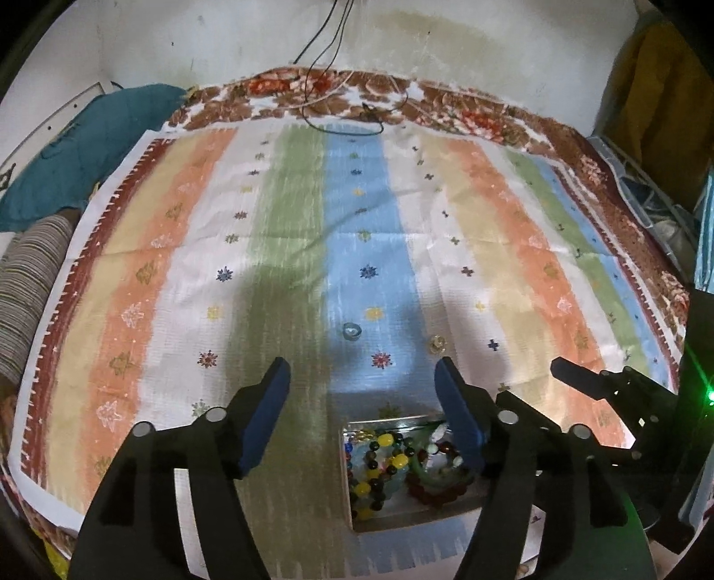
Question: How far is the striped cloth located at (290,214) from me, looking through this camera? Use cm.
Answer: Approximately 38.8 centimetres.

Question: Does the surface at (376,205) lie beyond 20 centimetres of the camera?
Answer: Yes.

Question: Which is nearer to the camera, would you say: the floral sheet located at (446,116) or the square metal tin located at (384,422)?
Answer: The square metal tin is closer to the camera.

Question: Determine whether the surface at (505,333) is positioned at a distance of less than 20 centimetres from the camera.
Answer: No.

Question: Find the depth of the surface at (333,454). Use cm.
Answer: About 22.4 centimetres.

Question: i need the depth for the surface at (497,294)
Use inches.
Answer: Roughly 13.9 inches.

